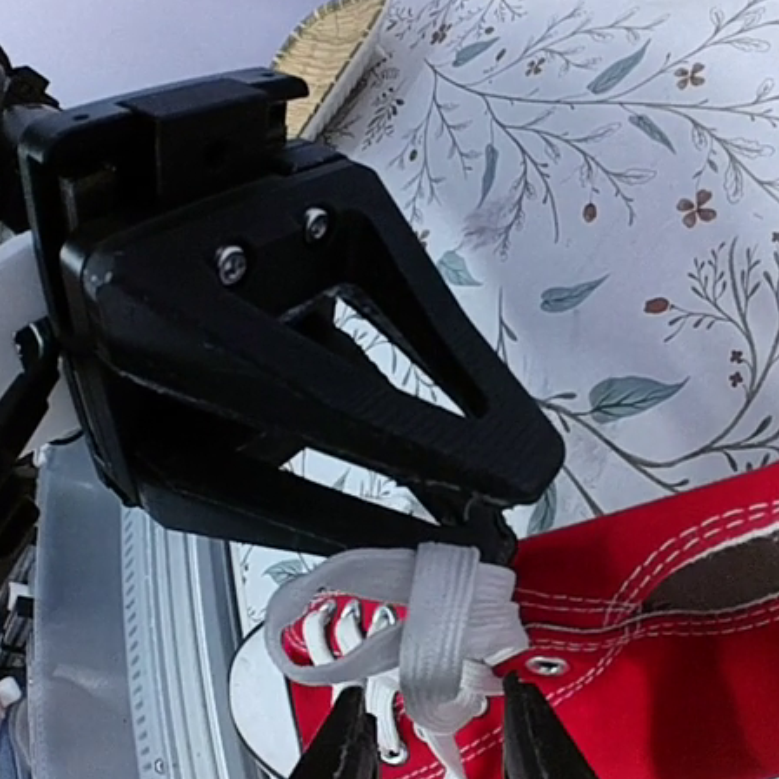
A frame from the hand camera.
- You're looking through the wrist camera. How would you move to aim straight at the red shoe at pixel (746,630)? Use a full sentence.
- Centering the claw on the red shoe at pixel (746,630) means moving it 0.056 m to the right and 0.011 m up.
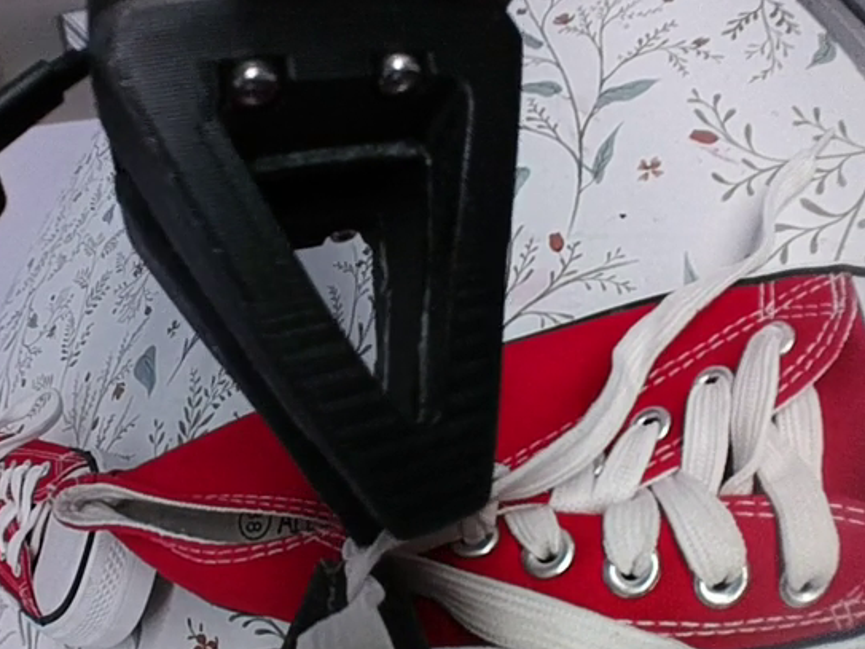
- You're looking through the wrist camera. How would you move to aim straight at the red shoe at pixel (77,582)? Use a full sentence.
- Centering the claw on the red shoe at pixel (77,582) means moving it 0.095 m to the left and 0.065 m down.
